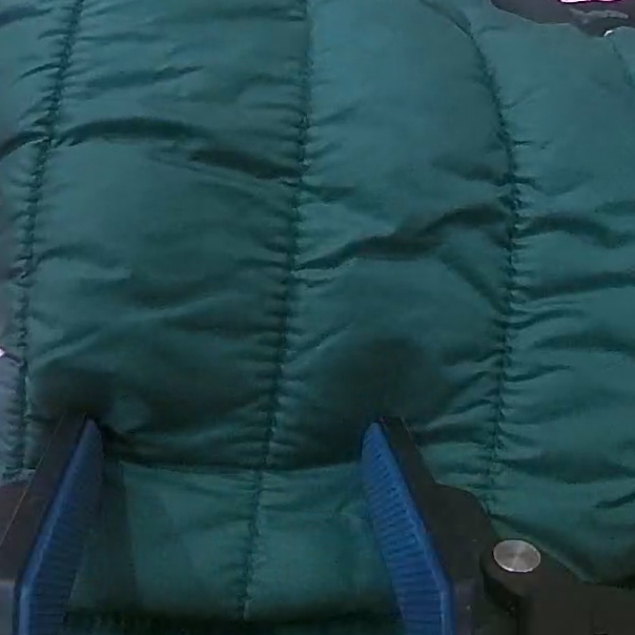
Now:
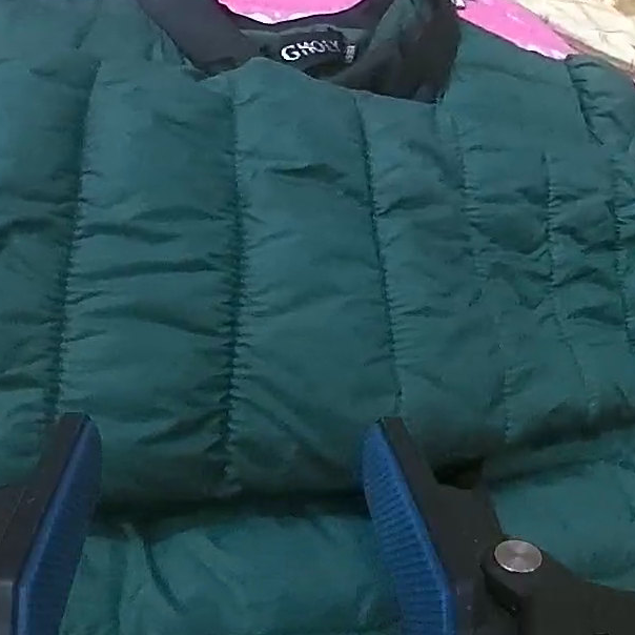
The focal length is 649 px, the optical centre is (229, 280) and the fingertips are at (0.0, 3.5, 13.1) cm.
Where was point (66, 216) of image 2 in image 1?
[509, 202]
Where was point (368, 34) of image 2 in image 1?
out of view
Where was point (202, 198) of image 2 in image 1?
out of view
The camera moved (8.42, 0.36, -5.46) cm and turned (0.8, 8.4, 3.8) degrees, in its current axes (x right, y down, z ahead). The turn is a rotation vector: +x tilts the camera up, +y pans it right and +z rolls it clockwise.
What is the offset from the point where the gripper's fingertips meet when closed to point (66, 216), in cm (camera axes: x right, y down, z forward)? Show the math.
Same point in image 1: (509, 202)
Lens distortion: large, but it mostly cancels out here
Corrected for the turn = (509, 202) rotated by (-0.8, -8.4, -3.8) degrees = (397, 200)
Disparity in x = 397 - 66 = 331 px
Pixels from centre = 397 - 229 = 168 px
Depth = (focal length · move right - pixels from centre · move ahead) / disparity = (649 · 8.42 - 168 · (-5.46)) / 331 = (5464.58 - (-917.28)) / 331 = 6381.86 / 331 = 19.3 cm
Right of the camera ≈ -5.0 cm
Down from the camera ≈ -2.0 cm
Offset = (right, down, depth) - fingertips = (-5.0, -2.0, 19.3) - (0.0, 3.5, 13.1) = (-5.0, -5.5, 6.2) cm
Is that point where the fingertips would close? no
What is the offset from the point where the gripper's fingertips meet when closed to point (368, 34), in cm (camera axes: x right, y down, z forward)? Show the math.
Same point in image 1: out of view, so can't triangulate
Depth ≈ 31.3 cm
Right of the camera ≈ 7.2 cm
Down from the camera ≈ -12.7 cm
Offset = (right, down, depth) - fingertips = (7.2, -12.7, 31.3) - (0.0, 3.5, 13.1) = (7.2, -16.2, 18.2) cm
Is that point where the fingertips would close? no
